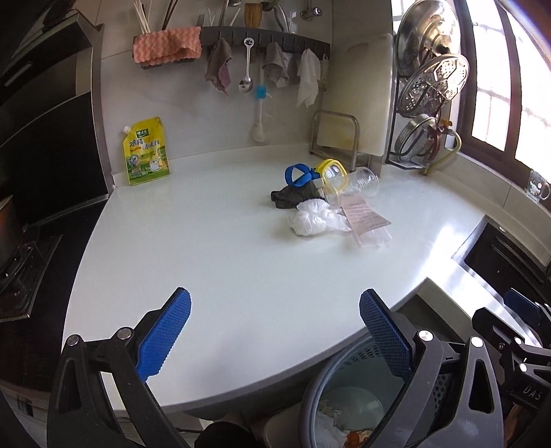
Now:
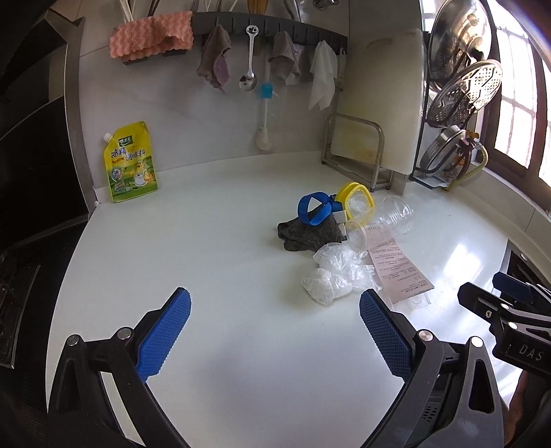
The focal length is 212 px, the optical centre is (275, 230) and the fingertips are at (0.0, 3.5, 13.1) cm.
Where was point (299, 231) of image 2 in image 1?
[286, 193]
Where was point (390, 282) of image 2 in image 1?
[357, 225]
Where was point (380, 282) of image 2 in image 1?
[350, 225]
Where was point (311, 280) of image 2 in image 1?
[294, 218]
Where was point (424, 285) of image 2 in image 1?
[384, 223]
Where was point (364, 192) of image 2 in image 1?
[338, 165]
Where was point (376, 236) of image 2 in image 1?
[350, 199]
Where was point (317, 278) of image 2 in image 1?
[298, 216]
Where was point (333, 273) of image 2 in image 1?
[310, 213]
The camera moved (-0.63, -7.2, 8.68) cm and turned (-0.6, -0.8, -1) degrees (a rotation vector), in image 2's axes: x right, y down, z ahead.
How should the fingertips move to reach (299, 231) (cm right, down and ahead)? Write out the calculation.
In image 1: (286, 193)
Lens distortion: small
Corrected for the turn = (286, 193) rotated by (0.6, 0.8, 1) degrees = (290, 191)
Shift in y = 191 - 231 = -40 px
Pixels from centre = 191 - 230 = -39 px
Depth = (focal length * move down - pixels from centre * move ahead) / shift = (212 * (-7.2) - (-39) * 8.68) / (-40) = (-1526.4 - (-338.52)) / (-40) = -1187.88 / (-40) = 29.7 cm
Right of the camera = (x - centre x) * depth / focal length = (299 - 275) * 29.7 / 212 = 3.4 cm
Down from the camera = (y - centre y) * depth / focal length = (231 - 230) * 29.7 / 212 = 0.1 cm
Offset = (right, down, depth) - fingertips = (3.4, 0.1, 29.7) - (0.0, 3.5, 13.1) = (3.4, -3.4, 16.6) cm
Between the fingers? no
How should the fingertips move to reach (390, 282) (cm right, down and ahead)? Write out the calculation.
In image 1: (357, 225)
Lens distortion: too large to triangulate
Depth ~ 22.4 cm
Right of the camera ~ 13.8 cm
Down from the camera ~ 6.3 cm
Offset = (right, down, depth) - fingertips = (13.8, 6.3, 22.4) - (0.0, 3.5, 13.1) = (13.8, 2.8, 9.3) cm
Between the fingers? no
